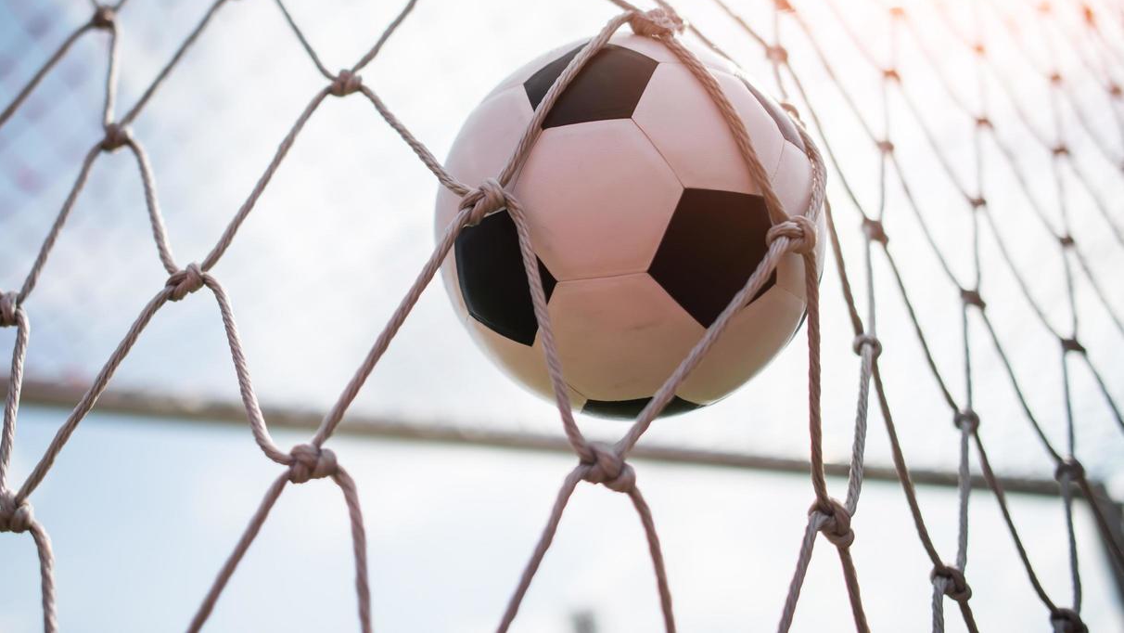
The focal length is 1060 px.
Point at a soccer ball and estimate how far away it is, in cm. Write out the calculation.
Pixel: (629, 228)
Edges: (615, 37), (639, 411)
Span in the image = sqrt((639 - 615)^2 + (411 - 37)^2) = 375 px
True span: about 21.5 cm
Distance from the camera = focal length * true span / span in the image = 1060 * 21.5 / 375 = 60.8 cm
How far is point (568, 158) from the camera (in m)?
0.602
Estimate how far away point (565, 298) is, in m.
0.605
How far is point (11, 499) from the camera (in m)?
0.599
